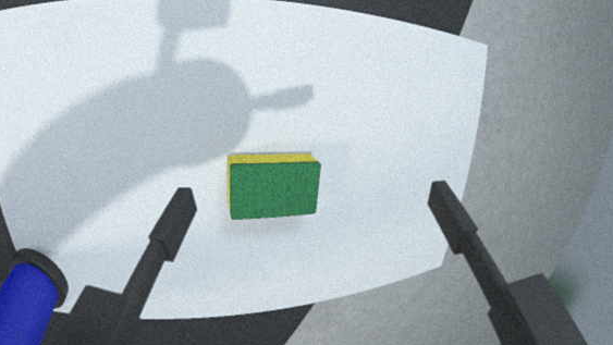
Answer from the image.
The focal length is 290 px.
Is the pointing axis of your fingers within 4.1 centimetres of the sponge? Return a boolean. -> false
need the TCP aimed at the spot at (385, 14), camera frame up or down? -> up
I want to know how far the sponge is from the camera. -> ~27.5 centimetres
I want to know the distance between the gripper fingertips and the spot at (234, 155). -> ~18.1 centimetres
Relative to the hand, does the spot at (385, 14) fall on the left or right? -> right
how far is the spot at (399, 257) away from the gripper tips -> ~36.2 centimetres
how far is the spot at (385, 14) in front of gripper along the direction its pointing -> ~23.4 centimetres
